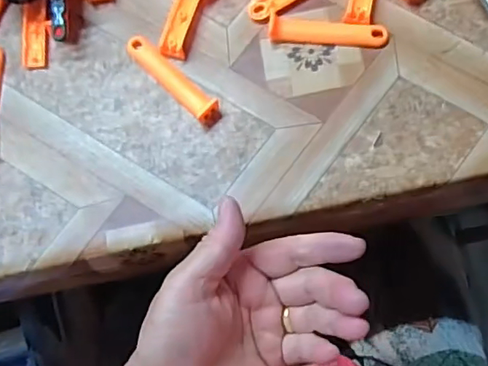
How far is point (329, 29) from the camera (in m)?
0.330
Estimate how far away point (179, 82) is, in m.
0.332
